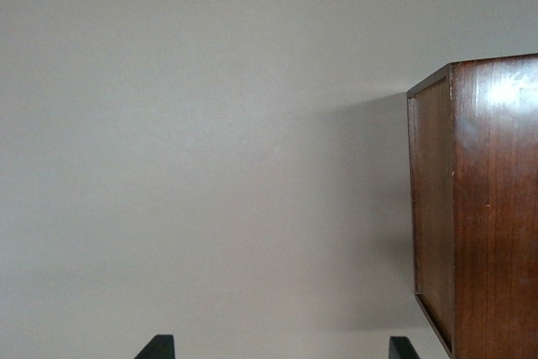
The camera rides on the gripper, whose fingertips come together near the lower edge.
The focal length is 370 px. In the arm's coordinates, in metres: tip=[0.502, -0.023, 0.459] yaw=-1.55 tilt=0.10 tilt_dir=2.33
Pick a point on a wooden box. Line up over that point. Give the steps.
Wooden box: pixel (505, 131)
Going straight down, the gripper lands at: (318, 212)
Gap right in the picture ≈ 0.204 m
Gap up in the picture ≈ 0.113 m
Picture right, in the arm's axes = (cos(yaw), sin(yaw)) = (cos(-1.55), sin(-1.55)) = (0.021, -1.000)
Picture up, in the arm's axes = (-sin(yaw), cos(yaw)) = (1.000, 0.021)
Move = gap right * picture right + gap up * picture up = 0.204 * (0.021, -1.000) + 0.113 * (1.000, 0.021) = (0.117, -0.202) m
Goal = tip + move = (0.502, -0.023) + (0.117, -0.202) = (0.619, -0.225) m
Length of the move = sqrt(0.117^2 + (-0.202)^2) = 0.233 m
Already lined up (within 0.02 m)? 0.233 >= 0.02, so no
